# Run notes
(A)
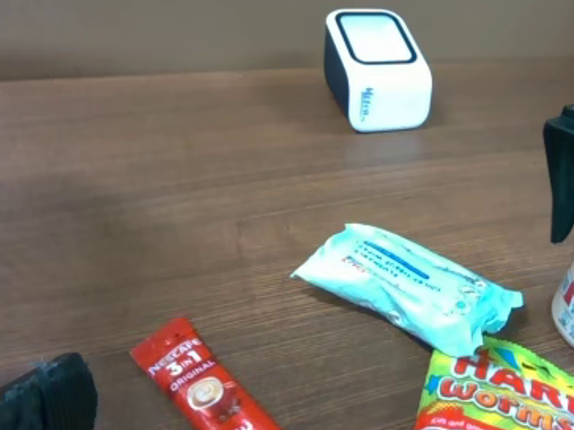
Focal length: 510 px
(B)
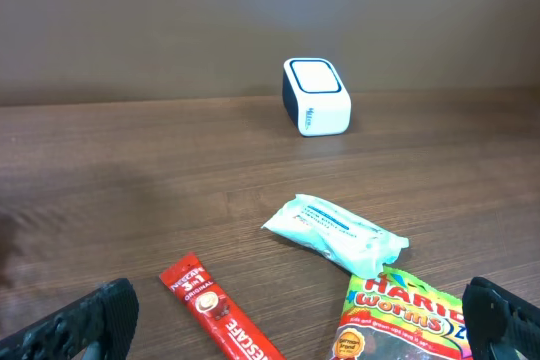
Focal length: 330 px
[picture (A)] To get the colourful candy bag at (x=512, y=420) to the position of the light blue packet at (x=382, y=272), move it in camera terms 5.8 centimetres left, 6.0 centimetres up and 7.8 centimetres forward.
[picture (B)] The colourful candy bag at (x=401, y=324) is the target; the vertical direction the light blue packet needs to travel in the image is down.
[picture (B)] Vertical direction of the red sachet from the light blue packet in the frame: down
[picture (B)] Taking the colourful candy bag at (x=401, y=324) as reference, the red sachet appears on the left side in the photo.
